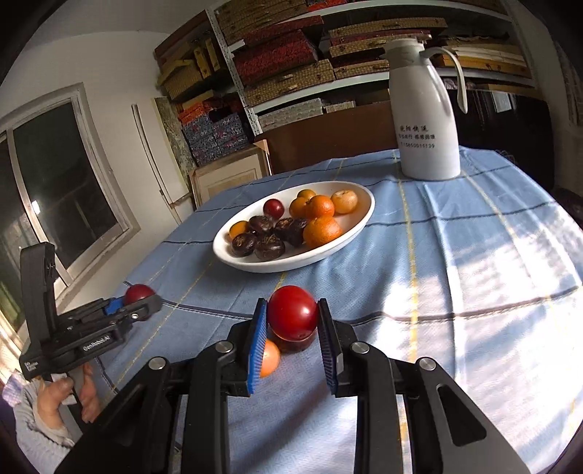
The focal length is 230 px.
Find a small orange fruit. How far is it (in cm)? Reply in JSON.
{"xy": [320, 231], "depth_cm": 25.3}
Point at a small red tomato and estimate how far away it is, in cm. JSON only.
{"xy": [292, 310], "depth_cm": 11.0}
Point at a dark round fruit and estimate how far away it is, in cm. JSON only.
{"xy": [243, 244], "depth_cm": 32.2}
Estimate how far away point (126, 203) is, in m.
1.092
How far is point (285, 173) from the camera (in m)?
0.714
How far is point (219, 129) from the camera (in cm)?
135.1
